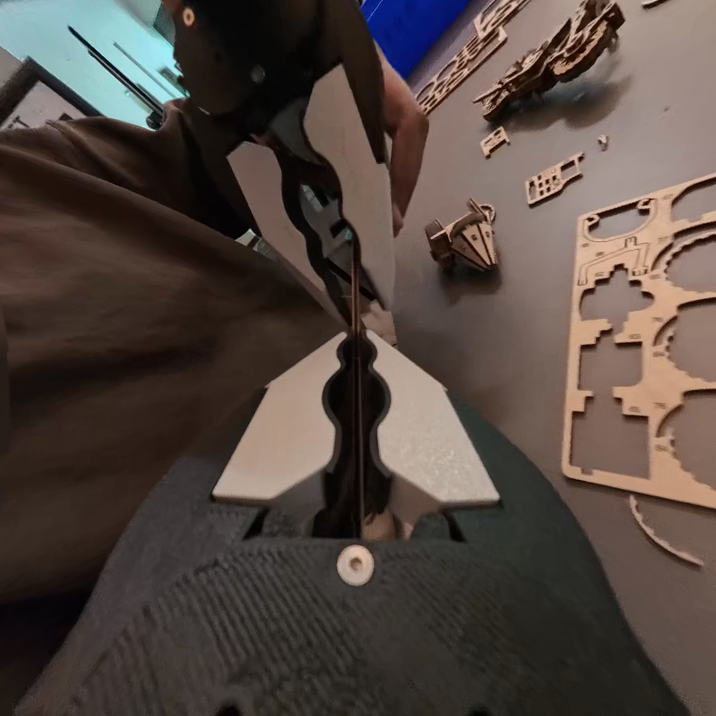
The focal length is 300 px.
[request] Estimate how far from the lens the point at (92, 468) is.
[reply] The camera is 18.9 cm from the point at (92, 468).
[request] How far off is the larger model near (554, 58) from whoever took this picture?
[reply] Close to 23.4 cm.
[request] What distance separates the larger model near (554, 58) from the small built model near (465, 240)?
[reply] Roughly 16.3 cm.
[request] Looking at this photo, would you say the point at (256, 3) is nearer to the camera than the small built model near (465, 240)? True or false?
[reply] true
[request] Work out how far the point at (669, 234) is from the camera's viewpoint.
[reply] 15.7 cm, roughly.
